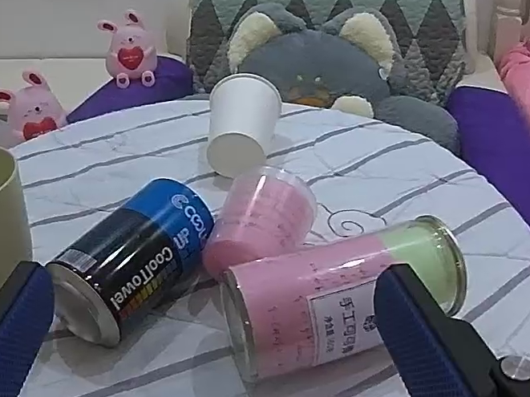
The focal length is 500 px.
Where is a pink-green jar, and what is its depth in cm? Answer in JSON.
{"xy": [340, 302], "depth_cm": 23.4}
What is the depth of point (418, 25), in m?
1.023
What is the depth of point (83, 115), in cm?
94.5
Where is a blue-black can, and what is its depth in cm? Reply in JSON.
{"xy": [135, 257], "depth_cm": 28.4}
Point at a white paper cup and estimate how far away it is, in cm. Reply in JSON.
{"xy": [242, 123], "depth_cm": 43.5}
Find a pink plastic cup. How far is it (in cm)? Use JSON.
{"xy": [261, 220], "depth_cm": 30.5}
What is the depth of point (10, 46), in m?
1.684
